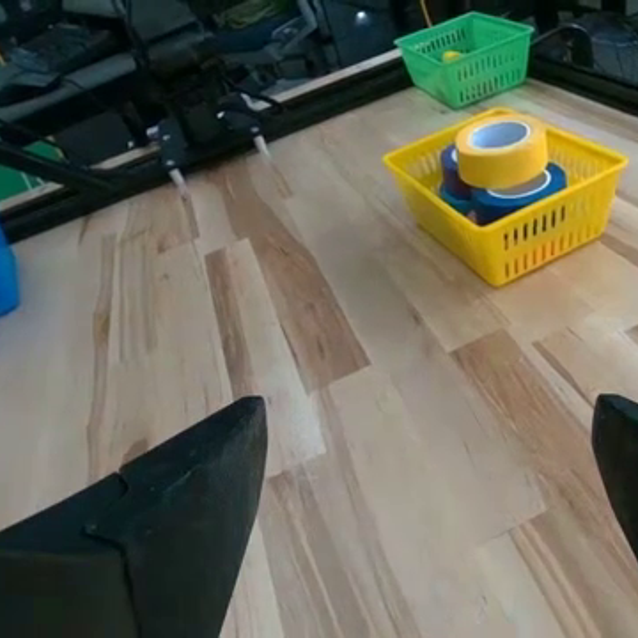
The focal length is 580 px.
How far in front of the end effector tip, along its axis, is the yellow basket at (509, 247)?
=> Close to 254 millimeters.
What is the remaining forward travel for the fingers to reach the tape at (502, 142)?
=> 312 millimeters ahead.
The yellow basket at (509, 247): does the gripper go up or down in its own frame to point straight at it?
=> Go down.
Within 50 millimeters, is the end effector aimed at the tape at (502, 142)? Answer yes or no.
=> No
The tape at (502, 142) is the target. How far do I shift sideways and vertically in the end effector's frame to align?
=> It's 70 millimeters to the right and 31 millimeters up.
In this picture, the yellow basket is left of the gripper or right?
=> Right for the yellow basket.
